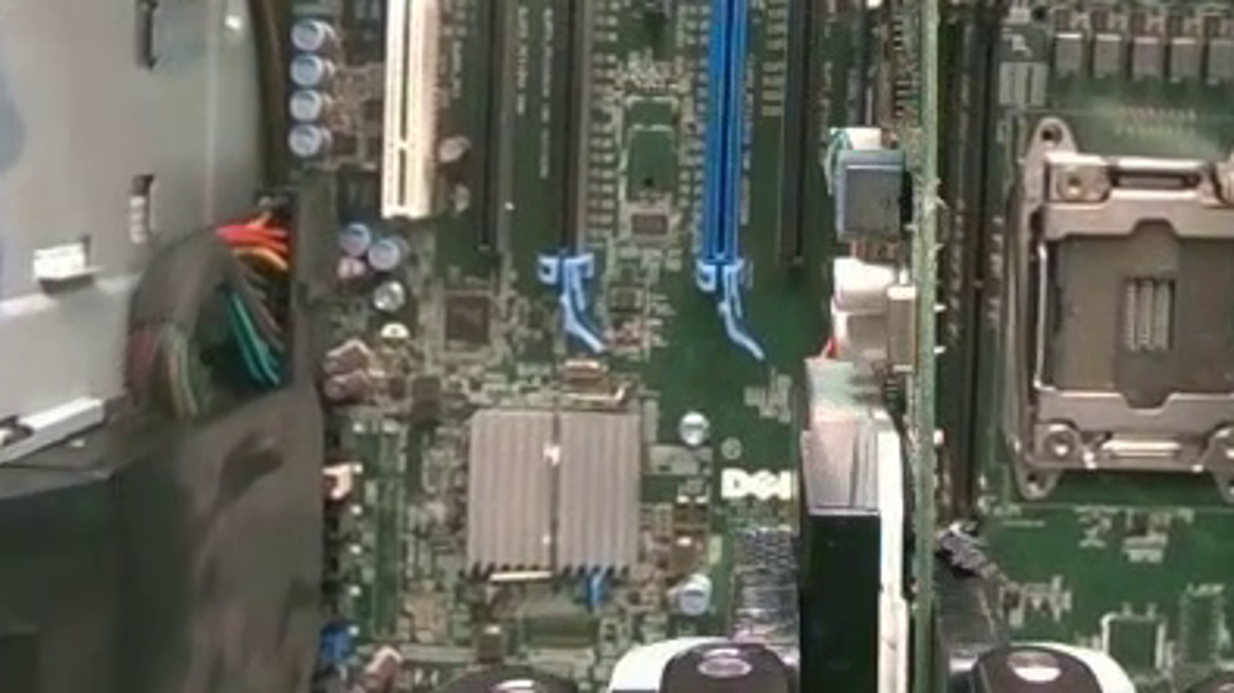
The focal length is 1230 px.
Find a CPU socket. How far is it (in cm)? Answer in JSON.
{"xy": [1138, 254], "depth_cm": 33.1}
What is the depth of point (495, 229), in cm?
32.0
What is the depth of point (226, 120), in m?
0.304
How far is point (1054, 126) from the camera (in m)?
0.331
